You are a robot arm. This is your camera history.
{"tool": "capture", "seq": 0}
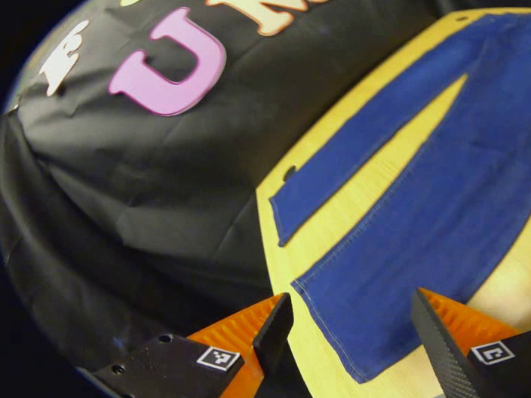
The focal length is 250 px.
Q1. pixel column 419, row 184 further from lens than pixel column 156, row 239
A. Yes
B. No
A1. B.

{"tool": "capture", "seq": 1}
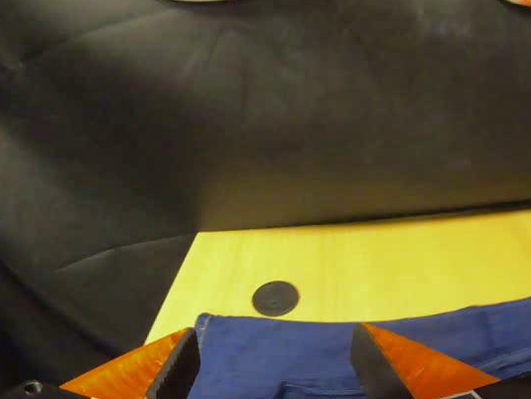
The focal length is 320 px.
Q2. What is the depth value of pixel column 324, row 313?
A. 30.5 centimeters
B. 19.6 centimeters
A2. A.

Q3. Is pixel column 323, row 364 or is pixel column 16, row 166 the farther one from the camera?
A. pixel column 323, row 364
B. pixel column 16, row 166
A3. B.

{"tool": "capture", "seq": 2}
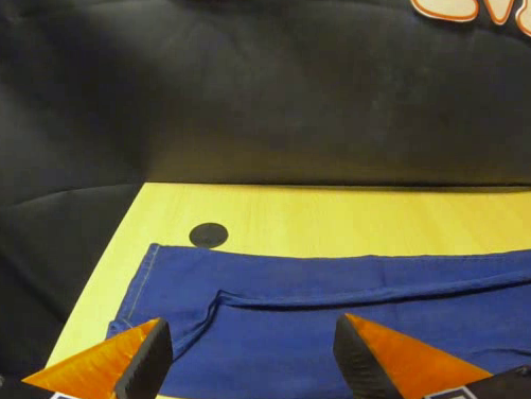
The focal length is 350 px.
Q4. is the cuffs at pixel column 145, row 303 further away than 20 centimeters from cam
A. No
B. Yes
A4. B.

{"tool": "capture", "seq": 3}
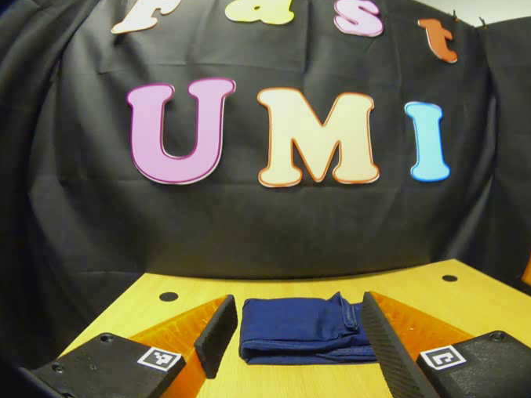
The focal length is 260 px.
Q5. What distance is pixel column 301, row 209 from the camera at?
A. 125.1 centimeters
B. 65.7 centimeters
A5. B.

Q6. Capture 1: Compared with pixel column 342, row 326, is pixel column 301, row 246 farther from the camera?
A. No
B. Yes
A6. B.

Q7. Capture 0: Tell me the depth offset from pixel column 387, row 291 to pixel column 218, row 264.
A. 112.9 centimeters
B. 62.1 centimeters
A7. B.

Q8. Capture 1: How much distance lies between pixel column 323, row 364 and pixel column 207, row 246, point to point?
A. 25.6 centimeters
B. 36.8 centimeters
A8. A.

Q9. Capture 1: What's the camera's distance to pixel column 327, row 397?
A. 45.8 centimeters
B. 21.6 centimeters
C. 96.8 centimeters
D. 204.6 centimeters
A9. B.

